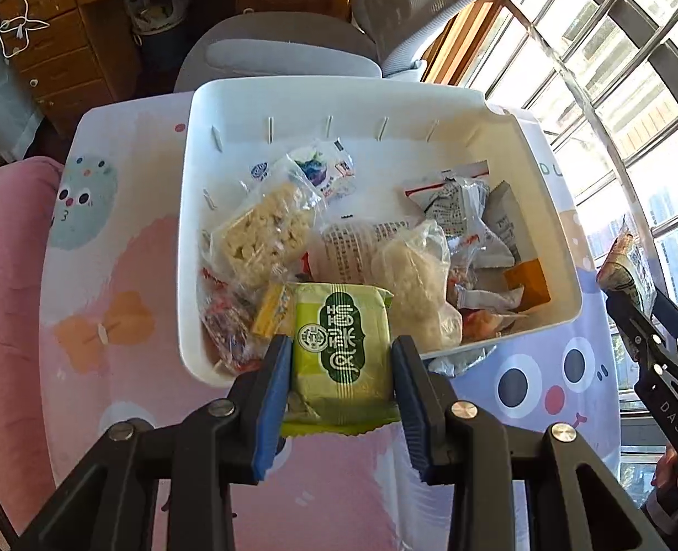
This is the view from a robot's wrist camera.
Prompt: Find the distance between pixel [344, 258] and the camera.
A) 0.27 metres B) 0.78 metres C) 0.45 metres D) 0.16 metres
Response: A

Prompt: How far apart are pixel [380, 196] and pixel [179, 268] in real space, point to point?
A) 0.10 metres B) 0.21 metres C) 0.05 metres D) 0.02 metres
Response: B

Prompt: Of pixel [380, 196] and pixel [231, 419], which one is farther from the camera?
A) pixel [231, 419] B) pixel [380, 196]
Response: B

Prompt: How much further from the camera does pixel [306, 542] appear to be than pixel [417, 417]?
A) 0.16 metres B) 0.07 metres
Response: A

